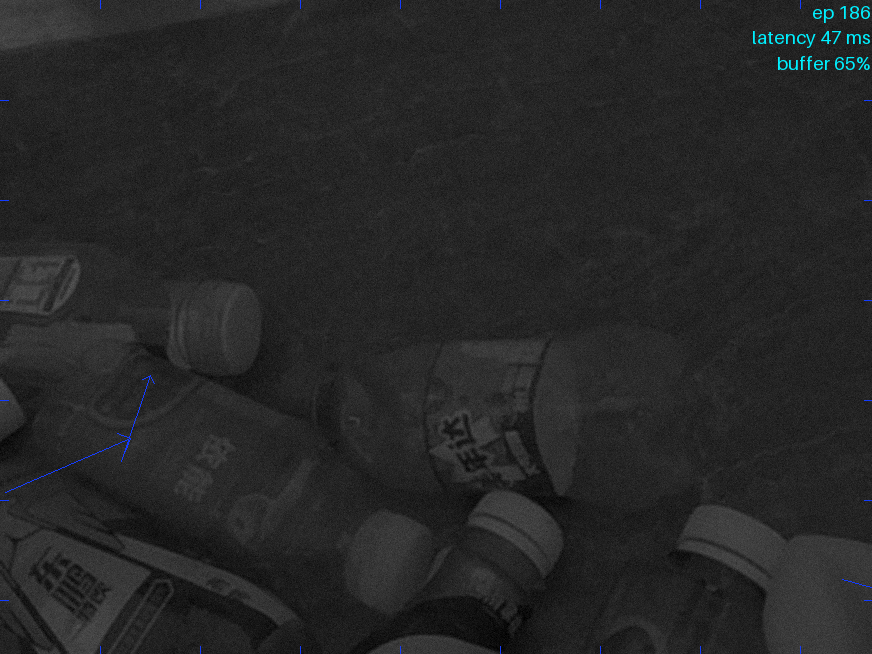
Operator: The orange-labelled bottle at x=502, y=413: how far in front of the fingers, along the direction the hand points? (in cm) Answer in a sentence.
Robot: The fingertips would draw level with the orange-labelled bottle at x=502, y=413 after a forward move of 18.0 cm.
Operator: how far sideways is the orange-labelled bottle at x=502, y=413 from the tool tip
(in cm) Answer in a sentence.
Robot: In the left-right direction, the orange-labelled bottle at x=502, y=413 is displaced from the claw by 6.3 cm to the right.
